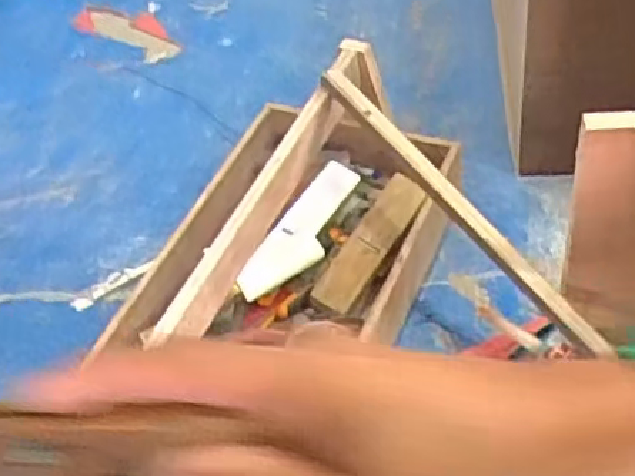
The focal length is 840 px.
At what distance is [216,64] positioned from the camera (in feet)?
4.324

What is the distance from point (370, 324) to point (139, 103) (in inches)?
24.24

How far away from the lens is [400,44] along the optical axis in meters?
1.323

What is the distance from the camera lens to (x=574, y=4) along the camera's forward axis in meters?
0.898

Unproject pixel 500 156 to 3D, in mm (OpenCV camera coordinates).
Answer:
(249, -112, 1142)

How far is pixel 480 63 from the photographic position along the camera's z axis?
1270 mm

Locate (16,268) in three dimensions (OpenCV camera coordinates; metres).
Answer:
(-0.385, 0.039, 1.097)

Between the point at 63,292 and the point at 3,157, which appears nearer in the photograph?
the point at 63,292

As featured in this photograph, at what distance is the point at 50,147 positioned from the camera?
1.246 m

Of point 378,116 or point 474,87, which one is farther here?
point 474,87

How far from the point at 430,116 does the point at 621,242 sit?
46.0cm

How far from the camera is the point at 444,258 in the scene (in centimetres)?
101.7

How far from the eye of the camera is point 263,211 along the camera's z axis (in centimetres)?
82.9

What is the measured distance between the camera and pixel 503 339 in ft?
2.976

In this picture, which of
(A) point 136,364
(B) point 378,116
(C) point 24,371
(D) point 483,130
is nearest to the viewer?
(A) point 136,364

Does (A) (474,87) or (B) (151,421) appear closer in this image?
(B) (151,421)

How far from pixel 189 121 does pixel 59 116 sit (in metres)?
0.213

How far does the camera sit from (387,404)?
282mm

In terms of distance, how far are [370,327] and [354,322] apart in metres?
0.056

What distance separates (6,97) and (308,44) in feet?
1.580

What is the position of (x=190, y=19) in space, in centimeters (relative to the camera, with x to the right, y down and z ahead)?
(-21.6, -37.3, 144.6)

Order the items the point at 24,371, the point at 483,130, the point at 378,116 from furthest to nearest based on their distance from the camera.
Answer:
1. the point at 483,130
2. the point at 24,371
3. the point at 378,116

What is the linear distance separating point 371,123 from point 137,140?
45.9 centimetres
